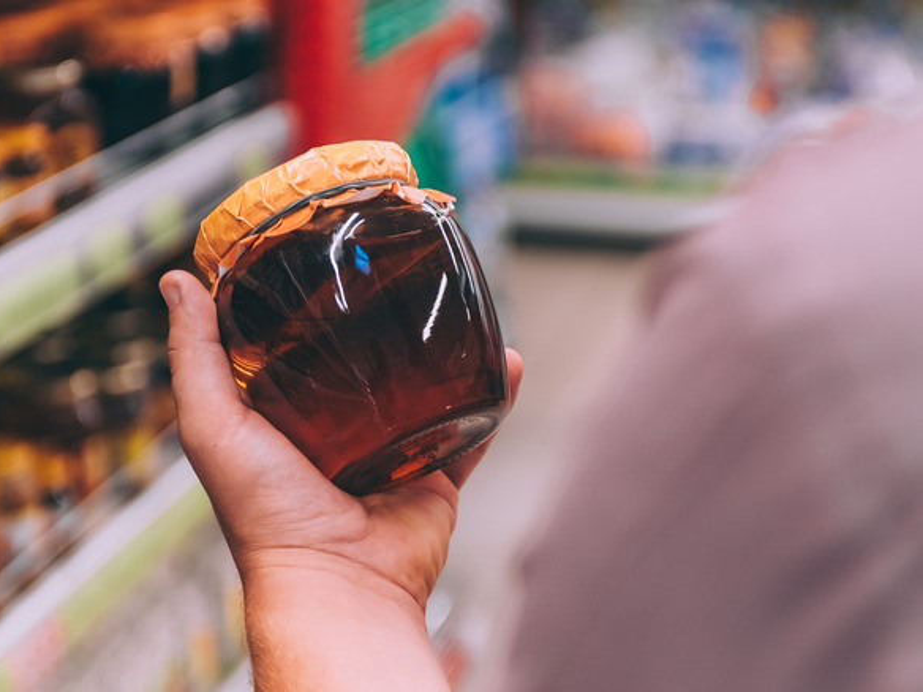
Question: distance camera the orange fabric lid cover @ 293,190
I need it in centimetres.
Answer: 74.8 centimetres

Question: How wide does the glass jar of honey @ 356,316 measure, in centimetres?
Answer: 9.8 centimetres

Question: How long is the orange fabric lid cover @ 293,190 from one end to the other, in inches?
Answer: 3.2 inches

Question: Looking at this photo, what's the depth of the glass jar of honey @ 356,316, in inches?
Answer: 29.0 inches

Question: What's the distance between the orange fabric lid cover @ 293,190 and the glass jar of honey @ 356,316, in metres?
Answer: 0.053 metres

